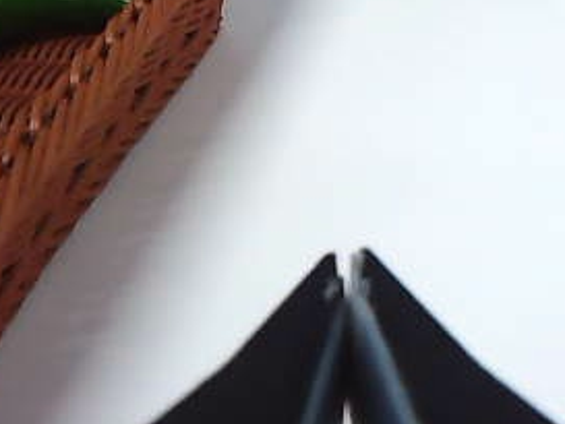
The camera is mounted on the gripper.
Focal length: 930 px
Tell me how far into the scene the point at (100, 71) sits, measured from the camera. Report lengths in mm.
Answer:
It's 279 millimeters away.
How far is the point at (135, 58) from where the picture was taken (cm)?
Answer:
29.8 centimeters, roughly.
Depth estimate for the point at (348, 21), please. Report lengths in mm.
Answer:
I'd say 401 millimeters.
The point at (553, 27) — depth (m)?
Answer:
It's about 0.367 meters away.
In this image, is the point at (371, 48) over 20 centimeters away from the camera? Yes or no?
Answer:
Yes
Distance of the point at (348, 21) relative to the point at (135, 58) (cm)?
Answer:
Somewhere around 13.2 centimeters.
